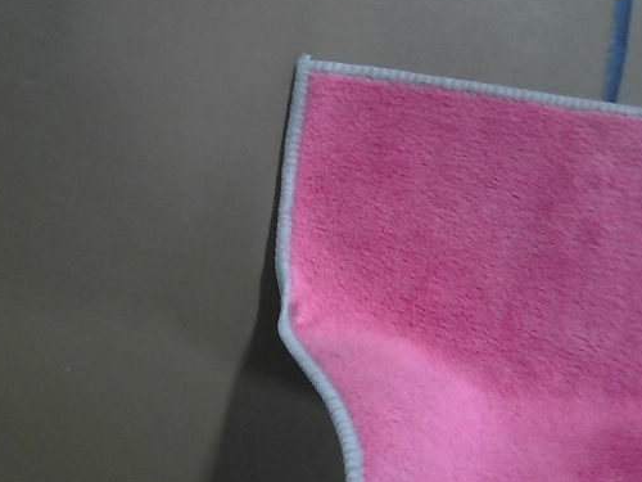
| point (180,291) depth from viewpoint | 26.4 cm |
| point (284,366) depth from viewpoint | 26.7 cm |
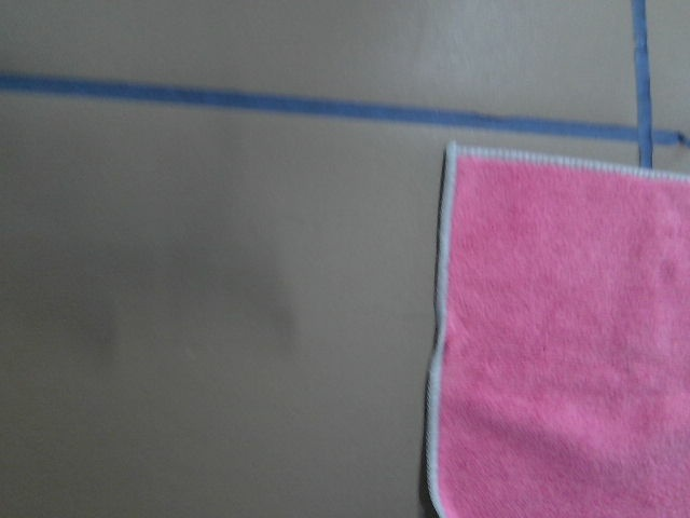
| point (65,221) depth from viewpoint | 25.4 cm |
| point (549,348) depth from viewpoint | 28.5 cm |
